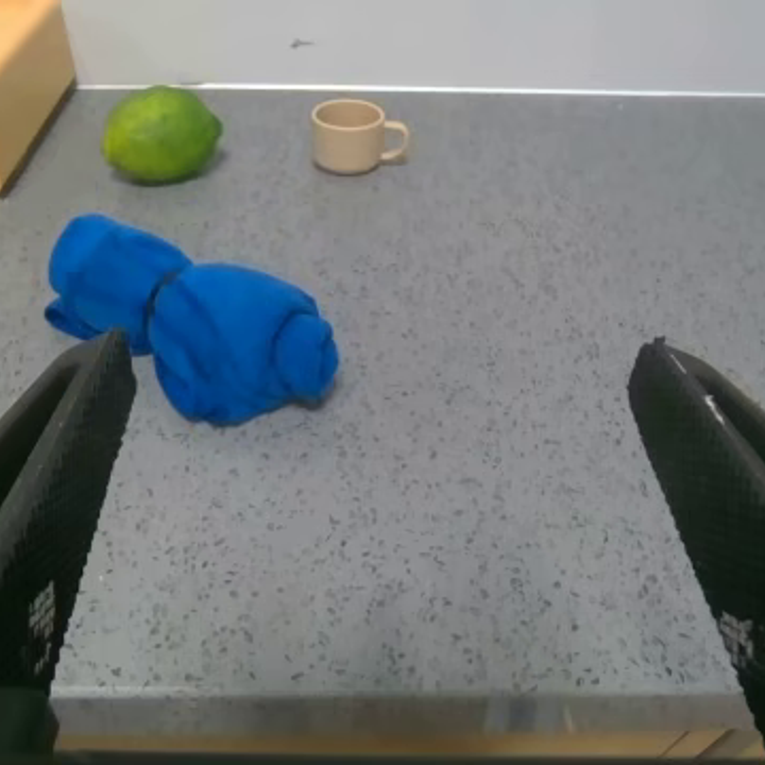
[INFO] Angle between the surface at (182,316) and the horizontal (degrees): 42
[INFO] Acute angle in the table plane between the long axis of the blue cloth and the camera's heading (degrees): 61
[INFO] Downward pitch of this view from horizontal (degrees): 44
